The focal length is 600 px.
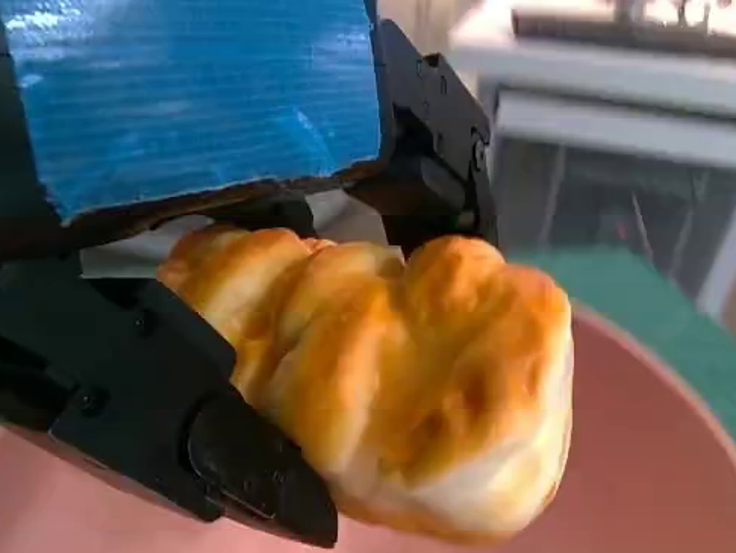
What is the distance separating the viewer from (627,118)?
0.885 metres

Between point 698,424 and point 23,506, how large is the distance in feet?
0.606

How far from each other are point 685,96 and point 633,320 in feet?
2.080

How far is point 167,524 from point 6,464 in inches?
2.44

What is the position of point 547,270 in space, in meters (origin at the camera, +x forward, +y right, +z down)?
(0.421, 0.128, -0.004)

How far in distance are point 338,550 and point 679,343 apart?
248 mm

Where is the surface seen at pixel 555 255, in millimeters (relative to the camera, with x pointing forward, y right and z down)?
(440, 140, -16)

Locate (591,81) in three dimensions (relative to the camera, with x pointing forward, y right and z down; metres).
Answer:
(0.873, 0.335, -0.293)

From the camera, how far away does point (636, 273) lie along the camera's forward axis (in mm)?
426

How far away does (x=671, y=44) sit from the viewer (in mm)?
933

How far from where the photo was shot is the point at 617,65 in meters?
0.856

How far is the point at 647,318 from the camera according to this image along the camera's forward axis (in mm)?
376

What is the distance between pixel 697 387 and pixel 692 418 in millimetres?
162

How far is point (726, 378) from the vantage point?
12.87 inches

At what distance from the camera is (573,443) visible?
210mm

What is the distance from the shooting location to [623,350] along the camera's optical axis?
0.203 metres

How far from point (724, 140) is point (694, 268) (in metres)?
0.497

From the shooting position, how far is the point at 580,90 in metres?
0.892
